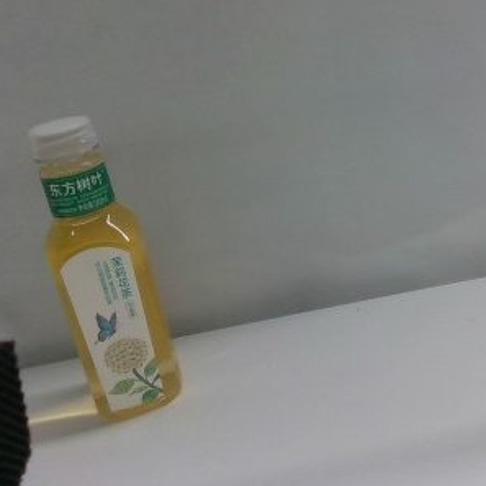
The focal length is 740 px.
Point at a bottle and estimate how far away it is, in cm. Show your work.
Position in the image: (95, 243)
Endpoints: (55, 121), (146, 411)
Size in pixels = sqrt((146 - 55)**2 + (411 - 121)**2) = 304 px
Physical size ~ 21.3 cm
Distance = focal length * physical size / size in pixels = 740 * 21.3 / 304 = 51.8 cm
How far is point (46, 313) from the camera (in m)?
0.63
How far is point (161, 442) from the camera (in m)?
0.50
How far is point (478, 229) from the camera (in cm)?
64.4
